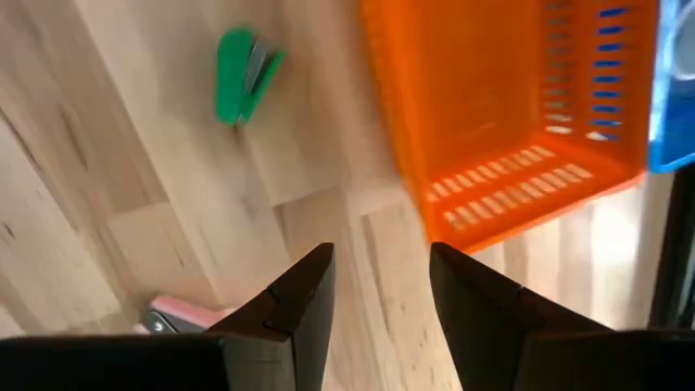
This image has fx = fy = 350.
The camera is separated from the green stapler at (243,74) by 141 mm.
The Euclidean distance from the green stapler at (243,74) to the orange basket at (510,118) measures 144 mm.
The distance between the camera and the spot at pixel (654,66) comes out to 141 mm.
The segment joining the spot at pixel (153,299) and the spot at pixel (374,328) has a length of 129 mm.
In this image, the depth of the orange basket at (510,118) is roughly 197 mm.
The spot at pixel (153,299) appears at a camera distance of 178 mm.
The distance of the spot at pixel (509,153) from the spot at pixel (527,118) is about 22 mm.
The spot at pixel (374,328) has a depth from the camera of 226 mm.
